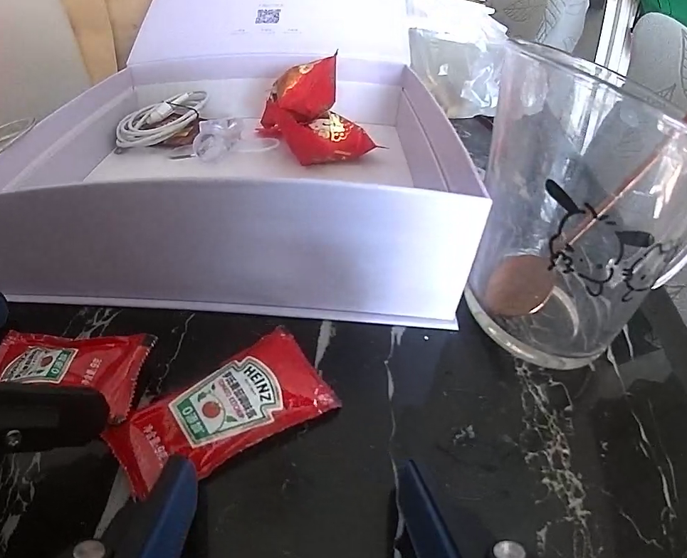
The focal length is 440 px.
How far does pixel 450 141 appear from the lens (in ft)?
0.631

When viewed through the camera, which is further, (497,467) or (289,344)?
(289,344)

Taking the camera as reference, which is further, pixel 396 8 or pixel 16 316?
pixel 396 8

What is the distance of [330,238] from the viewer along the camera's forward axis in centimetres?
15.1

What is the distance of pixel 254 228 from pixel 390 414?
7.8cm

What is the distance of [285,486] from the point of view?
119 mm

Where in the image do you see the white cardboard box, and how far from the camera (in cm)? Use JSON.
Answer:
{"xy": [215, 257], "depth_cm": 15.6}

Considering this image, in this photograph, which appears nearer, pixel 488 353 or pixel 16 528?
pixel 16 528

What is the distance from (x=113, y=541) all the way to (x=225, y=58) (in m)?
0.333

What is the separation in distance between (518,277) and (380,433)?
2.87 inches

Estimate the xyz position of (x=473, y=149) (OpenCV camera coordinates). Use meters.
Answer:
(0.106, -0.108, 0.338)

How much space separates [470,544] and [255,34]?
35.7 cm

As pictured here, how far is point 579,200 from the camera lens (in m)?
0.115

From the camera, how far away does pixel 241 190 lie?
138 millimetres

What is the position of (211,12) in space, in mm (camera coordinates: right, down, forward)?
(-104, -235, 315)

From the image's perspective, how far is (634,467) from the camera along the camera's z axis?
13.1 centimetres

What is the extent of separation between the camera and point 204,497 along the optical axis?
11.3cm

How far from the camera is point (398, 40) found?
12.35 inches
